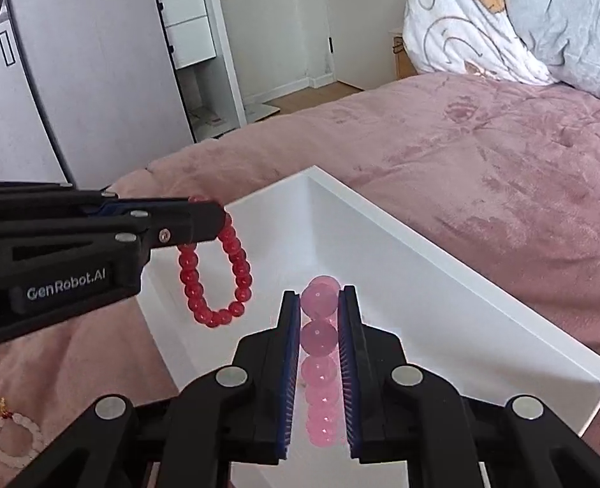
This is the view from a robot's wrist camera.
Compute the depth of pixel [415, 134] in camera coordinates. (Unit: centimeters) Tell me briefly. By my estimate, pixel [415, 134] is 53.8cm from the camera.
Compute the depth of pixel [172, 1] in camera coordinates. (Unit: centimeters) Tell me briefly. By my estimate, pixel [172, 1] is 135.5cm from the camera.
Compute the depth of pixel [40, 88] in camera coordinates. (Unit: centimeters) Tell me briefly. By my estimate, pixel [40, 88] is 120.5cm from the camera.
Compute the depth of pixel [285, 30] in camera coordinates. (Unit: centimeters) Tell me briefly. By my estimate, pixel [285, 30] is 218.7cm from the camera.
